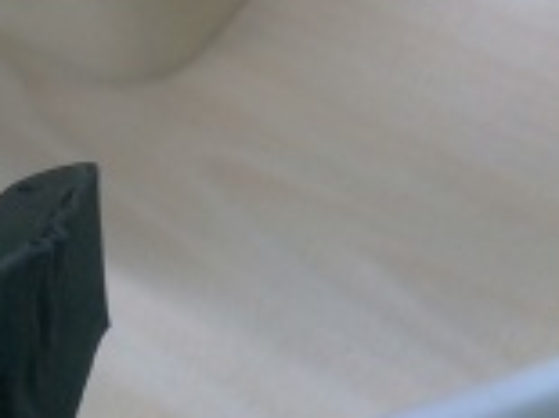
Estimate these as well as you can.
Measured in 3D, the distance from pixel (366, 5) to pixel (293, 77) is 38 mm.
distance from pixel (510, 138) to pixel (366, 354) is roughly 80 mm
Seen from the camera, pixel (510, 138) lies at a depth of 233 mm.
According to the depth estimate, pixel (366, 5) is 254 mm from the camera.
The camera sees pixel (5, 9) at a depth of 227 mm.
